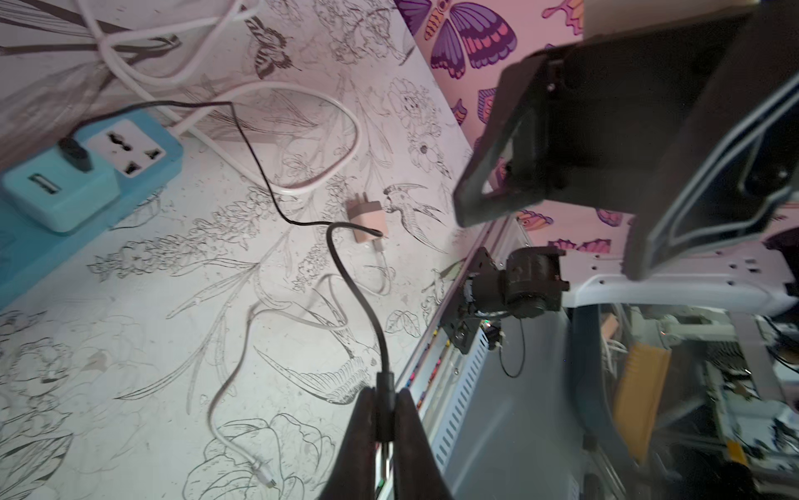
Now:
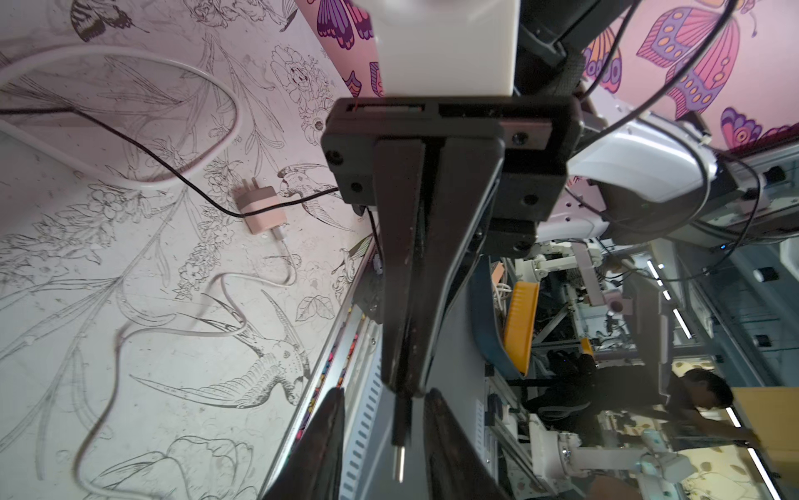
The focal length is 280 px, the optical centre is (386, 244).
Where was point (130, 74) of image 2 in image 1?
[285, 103]
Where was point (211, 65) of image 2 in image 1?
[342, 95]
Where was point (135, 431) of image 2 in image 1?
[250, 396]
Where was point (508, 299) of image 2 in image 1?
[621, 362]
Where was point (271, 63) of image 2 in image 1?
[389, 93]
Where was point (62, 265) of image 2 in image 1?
[224, 247]
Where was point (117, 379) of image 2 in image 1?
[245, 347]
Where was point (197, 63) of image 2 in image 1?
[332, 93]
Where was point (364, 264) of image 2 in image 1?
[454, 289]
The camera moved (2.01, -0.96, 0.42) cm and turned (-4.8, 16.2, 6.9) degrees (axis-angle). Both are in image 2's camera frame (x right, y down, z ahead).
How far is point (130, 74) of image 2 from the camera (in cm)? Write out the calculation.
Same point in image 1: (285, 103)
Lens distortion: small, but non-square pixels can throw off triangulation
Estimated depth ≈ 27.8 cm
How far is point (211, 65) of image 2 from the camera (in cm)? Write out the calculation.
Same point in image 1: (342, 95)
Lens distortion: small, but non-square pixels can throw off triangulation
Estimated depth ≈ 35.3 cm
